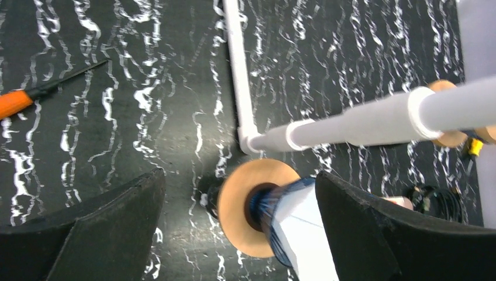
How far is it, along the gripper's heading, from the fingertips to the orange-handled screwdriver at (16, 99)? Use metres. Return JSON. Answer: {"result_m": 0.178}
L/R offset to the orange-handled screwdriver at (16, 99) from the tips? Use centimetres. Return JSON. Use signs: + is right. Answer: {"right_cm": -30.4}
